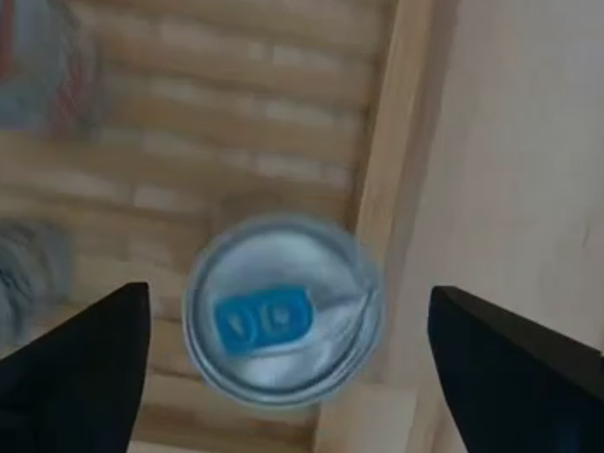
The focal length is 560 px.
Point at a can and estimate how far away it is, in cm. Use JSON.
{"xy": [286, 283], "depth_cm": 14.2}
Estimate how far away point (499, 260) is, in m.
0.29
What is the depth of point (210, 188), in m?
0.28
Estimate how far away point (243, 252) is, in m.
0.14
